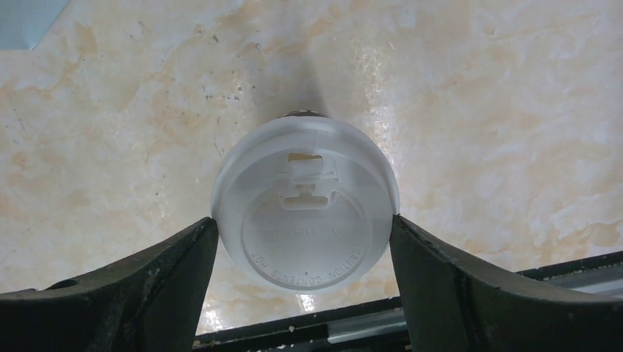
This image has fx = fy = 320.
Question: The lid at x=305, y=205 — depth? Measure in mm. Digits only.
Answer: 136

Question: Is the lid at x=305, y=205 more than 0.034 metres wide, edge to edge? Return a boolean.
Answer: True

